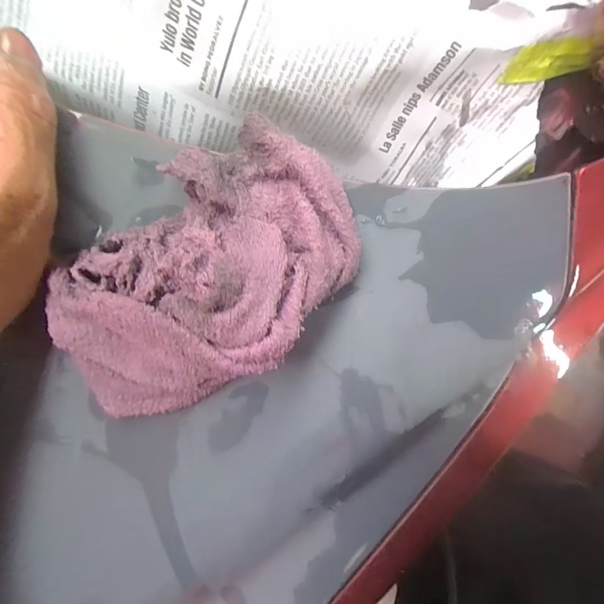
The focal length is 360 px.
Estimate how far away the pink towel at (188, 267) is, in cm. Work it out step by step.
Opposite edges: (92, 392), (324, 160)
Physical size: about 13.8 cm
Apparent size = sqrt((324 - 92)^2 + (392 - 160)^2) = 328 px
Distance from the camera = focal length * physical size / apparent size = 360 * 13.8 / 328 = 15.1 cm
